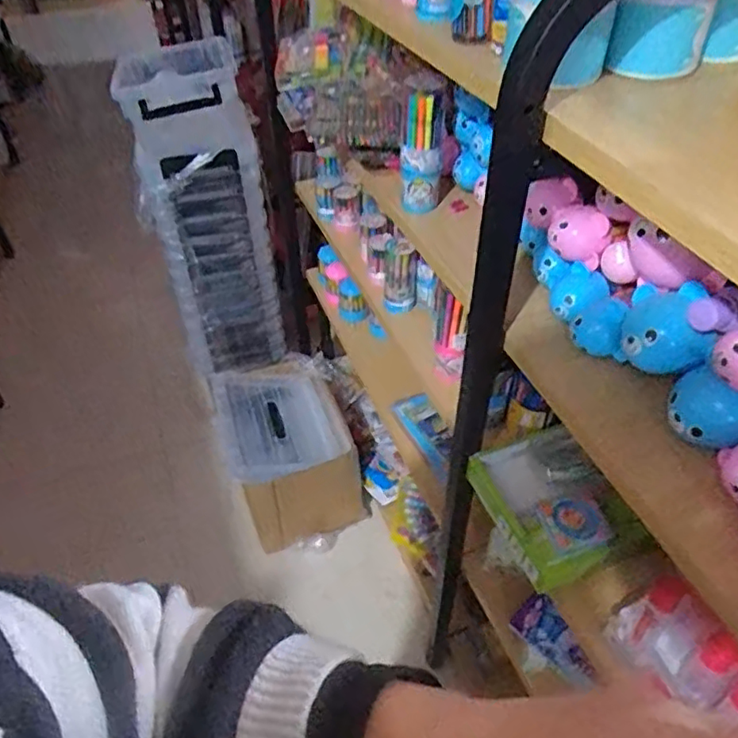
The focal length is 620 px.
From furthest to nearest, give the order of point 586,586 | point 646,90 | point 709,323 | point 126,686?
point 586,586 > point 646,90 > point 709,323 > point 126,686

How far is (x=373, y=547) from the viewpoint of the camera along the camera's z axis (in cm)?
148.8

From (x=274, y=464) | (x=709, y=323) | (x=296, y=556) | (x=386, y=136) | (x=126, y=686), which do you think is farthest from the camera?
(x=296, y=556)

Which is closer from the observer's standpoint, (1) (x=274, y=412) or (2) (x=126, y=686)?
(2) (x=126, y=686)

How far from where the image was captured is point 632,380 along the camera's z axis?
0.629 m

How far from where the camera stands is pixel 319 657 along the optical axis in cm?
28.1

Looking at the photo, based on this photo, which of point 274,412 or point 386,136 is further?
point 274,412

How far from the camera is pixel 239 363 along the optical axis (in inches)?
62.79

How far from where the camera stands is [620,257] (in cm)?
63.9

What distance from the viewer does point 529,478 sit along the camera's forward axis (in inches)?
31.05

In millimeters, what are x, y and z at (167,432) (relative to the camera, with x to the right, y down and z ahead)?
(-560, 177, 1727)

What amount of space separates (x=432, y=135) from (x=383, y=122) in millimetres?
170

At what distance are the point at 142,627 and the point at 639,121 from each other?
0.557 metres

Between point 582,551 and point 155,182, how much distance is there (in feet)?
3.503

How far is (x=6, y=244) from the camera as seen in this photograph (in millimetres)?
2161

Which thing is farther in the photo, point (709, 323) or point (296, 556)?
point (296, 556)

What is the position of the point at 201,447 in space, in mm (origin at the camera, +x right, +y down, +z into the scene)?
(-446, 209, 1664)

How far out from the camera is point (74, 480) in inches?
70.08

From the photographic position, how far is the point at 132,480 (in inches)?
68.61

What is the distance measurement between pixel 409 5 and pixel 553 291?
39.7 centimetres

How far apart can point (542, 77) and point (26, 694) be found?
1.659 feet

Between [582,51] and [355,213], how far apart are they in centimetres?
72.4

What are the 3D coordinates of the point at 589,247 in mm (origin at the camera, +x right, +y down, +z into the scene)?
(232, -128, 657)
